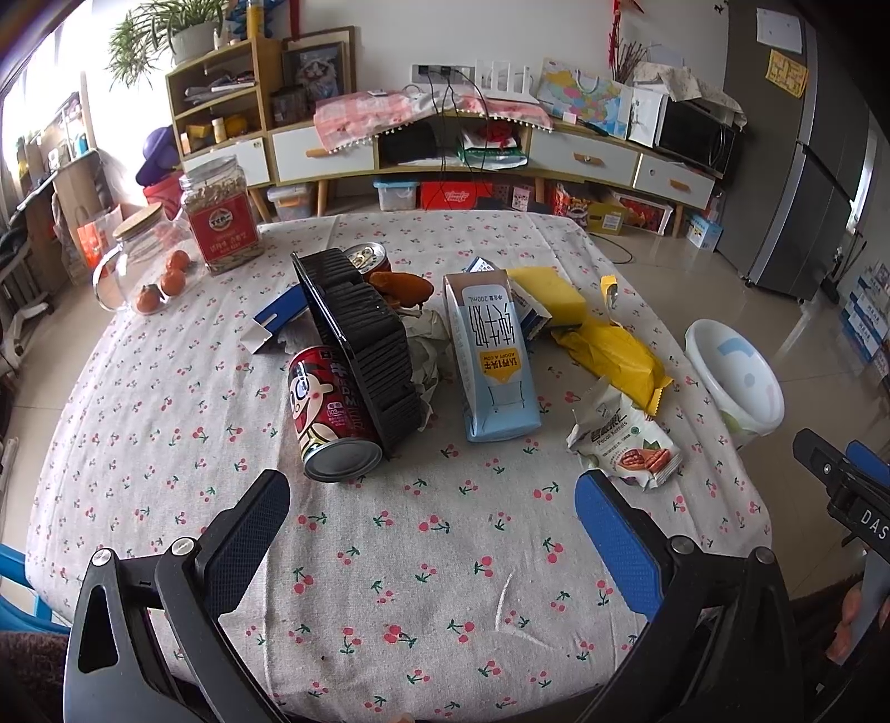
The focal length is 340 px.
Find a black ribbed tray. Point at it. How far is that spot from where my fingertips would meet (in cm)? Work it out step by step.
Where the fingertips would meet: at (434, 464), depth ≈ 13.1 cm
Black ribbed tray: at (354, 320), depth ≈ 16.2 cm
Forward = object depth - fingertip depth = 16.2 - 13.1 = 3.1 cm
Right of the fingertips ≈ -3.9 cm
Down from the fingertips ≈ -6.2 cm
Distance = √(forward² + right² + down²) = √(3.1² + (-3.9)² + (-6.2)²) = 8.0 cm
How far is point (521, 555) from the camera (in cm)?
18.7
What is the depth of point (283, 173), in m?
1.003
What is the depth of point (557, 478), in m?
0.222
